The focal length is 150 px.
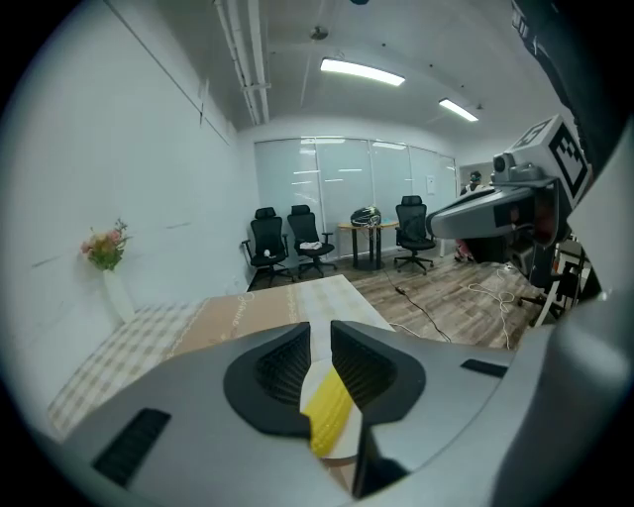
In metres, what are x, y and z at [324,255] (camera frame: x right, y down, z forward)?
(0.118, 0.077, 2.865)

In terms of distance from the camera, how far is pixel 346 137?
235.5cm

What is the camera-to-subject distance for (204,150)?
102.8 centimetres

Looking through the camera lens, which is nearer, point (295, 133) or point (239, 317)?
point (239, 317)

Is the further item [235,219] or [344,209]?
[344,209]

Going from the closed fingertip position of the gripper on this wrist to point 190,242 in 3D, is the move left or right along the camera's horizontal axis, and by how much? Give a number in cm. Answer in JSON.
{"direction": "left", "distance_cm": 90.1}

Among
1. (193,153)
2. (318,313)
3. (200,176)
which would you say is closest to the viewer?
(318,313)

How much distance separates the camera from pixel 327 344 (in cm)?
27.6

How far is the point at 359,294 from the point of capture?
433 millimetres

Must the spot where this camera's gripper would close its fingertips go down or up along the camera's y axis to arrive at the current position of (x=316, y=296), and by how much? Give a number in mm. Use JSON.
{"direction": "down", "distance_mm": 85}

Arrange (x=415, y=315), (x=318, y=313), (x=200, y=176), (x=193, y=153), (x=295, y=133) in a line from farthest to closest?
(x=295, y=133)
(x=415, y=315)
(x=200, y=176)
(x=193, y=153)
(x=318, y=313)

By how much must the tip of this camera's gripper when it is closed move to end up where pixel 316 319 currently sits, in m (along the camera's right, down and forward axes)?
(-0.012, 0.113, 0.242)

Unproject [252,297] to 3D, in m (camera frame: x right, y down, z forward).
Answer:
(-0.227, 0.157, 0.479)

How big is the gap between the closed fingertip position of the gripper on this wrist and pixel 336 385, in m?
0.142

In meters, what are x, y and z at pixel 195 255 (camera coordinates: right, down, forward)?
(-0.888, 0.029, 0.912)

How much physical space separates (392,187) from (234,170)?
2.925 metres

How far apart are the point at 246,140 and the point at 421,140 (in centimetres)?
381.1

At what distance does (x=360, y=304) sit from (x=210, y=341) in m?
0.394

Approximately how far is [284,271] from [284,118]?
2.705 m

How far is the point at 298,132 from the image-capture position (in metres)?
2.184

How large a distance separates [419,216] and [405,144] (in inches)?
75.93

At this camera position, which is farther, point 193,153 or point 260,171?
point 260,171

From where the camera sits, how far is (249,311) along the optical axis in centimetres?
40.2

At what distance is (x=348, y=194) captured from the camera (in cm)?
266.0

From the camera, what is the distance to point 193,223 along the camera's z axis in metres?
0.918

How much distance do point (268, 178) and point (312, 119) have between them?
135.8 cm

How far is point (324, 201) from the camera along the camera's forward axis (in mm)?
2605
